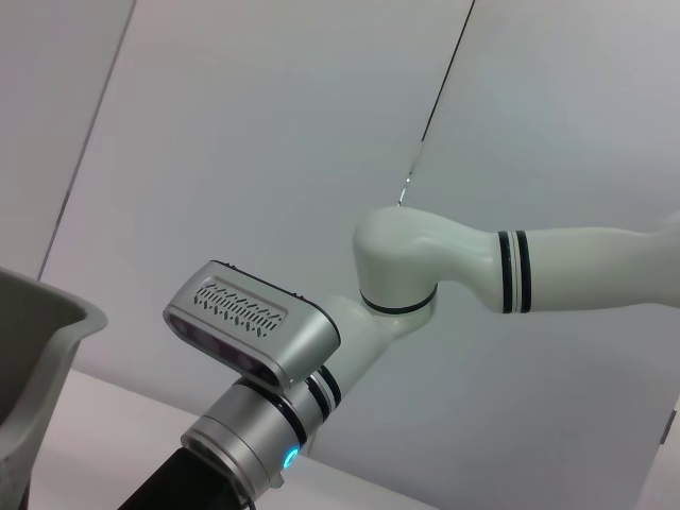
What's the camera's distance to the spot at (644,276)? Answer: The spot at (644,276) has a depth from the camera of 42.6 cm.
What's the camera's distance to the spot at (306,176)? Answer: The spot at (306,176) has a depth from the camera of 78.0 cm.
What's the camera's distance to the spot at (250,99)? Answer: The spot at (250,99) has a depth from the camera of 77.8 cm.
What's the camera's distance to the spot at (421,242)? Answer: The spot at (421,242) has a depth from the camera of 43.4 cm.
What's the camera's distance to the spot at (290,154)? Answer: The spot at (290,154) has a depth from the camera of 78.0 cm.
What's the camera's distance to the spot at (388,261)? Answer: The spot at (388,261) has a depth from the camera of 43.4 cm.
